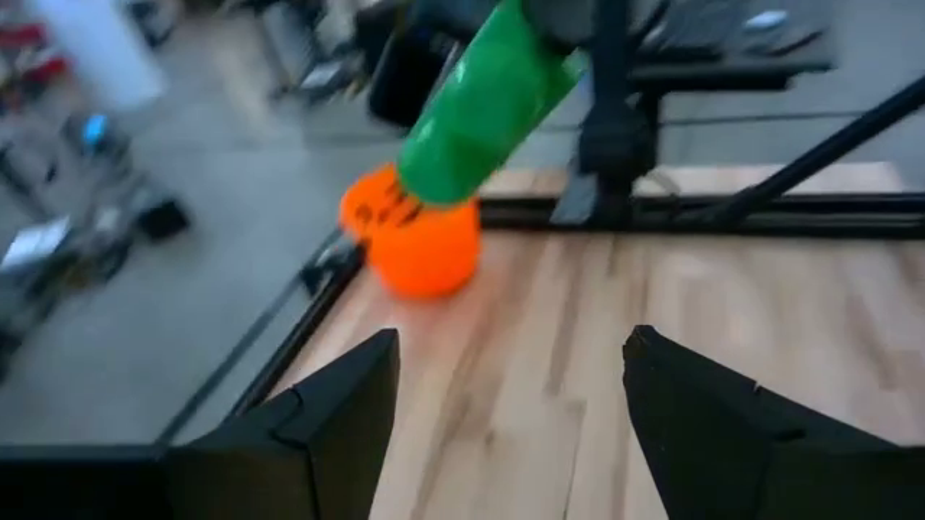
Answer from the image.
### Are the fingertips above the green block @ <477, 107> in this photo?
no

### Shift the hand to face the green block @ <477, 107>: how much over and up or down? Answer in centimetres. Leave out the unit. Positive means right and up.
(-0.7, 5.2)

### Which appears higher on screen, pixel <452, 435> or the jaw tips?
the jaw tips

